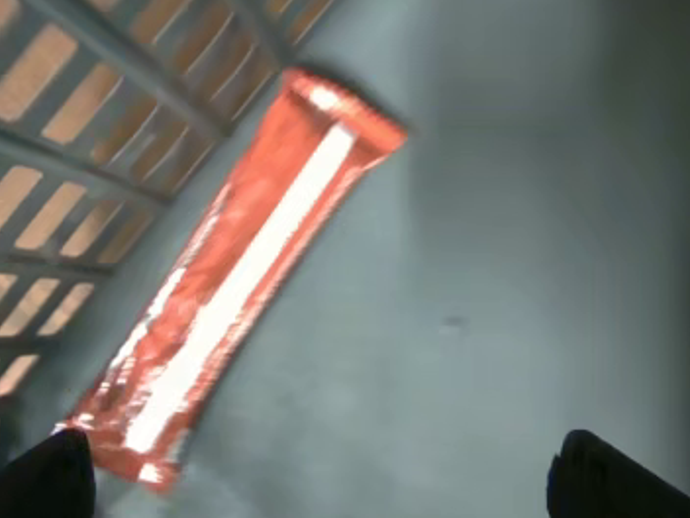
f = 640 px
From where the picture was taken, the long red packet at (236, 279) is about 0.250 m away.
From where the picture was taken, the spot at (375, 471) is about 0.251 m away.
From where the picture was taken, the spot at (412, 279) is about 0.251 m away.
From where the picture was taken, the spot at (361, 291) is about 0.253 m away.
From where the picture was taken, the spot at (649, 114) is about 0.244 m away.
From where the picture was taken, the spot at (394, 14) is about 0.255 m away.
